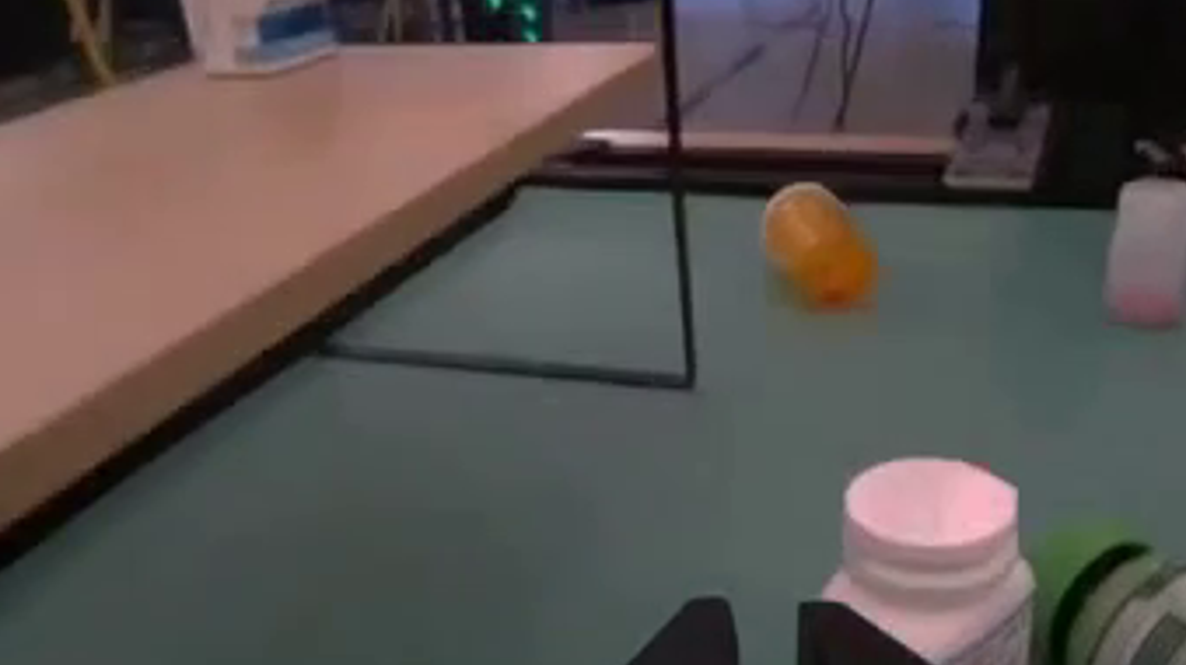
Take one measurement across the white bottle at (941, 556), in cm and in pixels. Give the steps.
Real size ≈ 5.1 cm
Edge pixels: (846, 495), (1029, 613)
Size in pixels = √((1029 − 846)² + (613 − 495)²) = 218 px
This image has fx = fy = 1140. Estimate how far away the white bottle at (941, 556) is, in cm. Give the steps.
Depth = focal length × real size / size in pixels = 1140 × 5.1 / 218 = 26.7 cm
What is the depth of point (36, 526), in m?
0.427
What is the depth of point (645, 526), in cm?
41.0
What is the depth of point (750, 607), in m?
0.365
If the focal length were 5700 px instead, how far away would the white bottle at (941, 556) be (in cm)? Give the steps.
Depth = focal length × real size / size in pixels = 5700 × 5.1 / 218 = 133.3 cm
